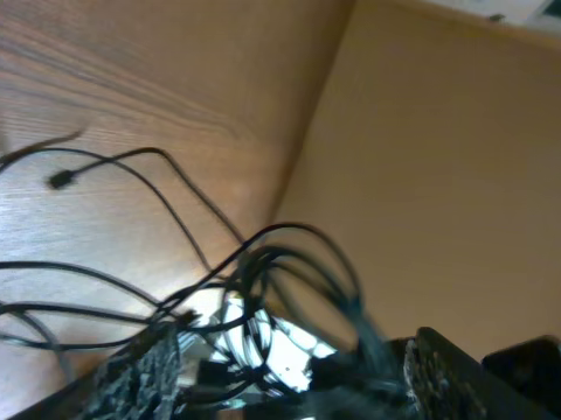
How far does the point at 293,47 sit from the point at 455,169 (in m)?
0.48

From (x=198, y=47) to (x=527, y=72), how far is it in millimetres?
761

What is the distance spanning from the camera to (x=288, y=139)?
0.80m

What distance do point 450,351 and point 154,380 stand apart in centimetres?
6.4

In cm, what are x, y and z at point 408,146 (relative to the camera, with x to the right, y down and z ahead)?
(30.3, -15.0, 87.9)

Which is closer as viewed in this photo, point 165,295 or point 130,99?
point 130,99

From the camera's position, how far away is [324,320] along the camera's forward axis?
94.0 centimetres

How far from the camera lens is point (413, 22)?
0.86m

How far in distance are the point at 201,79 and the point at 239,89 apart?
0.10m

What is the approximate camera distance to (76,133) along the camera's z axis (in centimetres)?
28.8

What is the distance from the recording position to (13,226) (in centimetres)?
27.0

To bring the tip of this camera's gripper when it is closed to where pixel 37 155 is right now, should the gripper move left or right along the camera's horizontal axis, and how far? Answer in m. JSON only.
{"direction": "left", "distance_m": 0.169}

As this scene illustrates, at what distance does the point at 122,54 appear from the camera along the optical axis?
0.30 m

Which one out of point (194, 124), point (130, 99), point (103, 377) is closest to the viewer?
point (103, 377)

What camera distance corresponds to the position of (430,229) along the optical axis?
87.6 cm

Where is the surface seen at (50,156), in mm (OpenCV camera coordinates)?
(-161, -37, 275)

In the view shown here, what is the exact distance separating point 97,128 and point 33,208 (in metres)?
0.07

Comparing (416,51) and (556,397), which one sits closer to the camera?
(556,397)

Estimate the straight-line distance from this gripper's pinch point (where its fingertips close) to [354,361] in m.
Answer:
0.07

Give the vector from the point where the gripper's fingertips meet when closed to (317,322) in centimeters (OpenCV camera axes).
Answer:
(8.8, 24.8, 85.1)

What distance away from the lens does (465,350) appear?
863mm

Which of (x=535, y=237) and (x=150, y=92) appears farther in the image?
(x=535, y=237)

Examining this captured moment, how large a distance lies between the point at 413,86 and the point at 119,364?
0.92 meters

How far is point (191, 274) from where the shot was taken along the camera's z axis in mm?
604

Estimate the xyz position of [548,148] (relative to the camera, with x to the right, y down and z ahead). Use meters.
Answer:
(0.586, -0.134, 0.788)

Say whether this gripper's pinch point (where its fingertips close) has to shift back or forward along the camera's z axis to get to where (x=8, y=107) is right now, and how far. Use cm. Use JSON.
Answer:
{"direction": "forward", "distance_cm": 13.8}

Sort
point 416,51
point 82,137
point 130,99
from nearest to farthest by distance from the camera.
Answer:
point 82,137
point 130,99
point 416,51
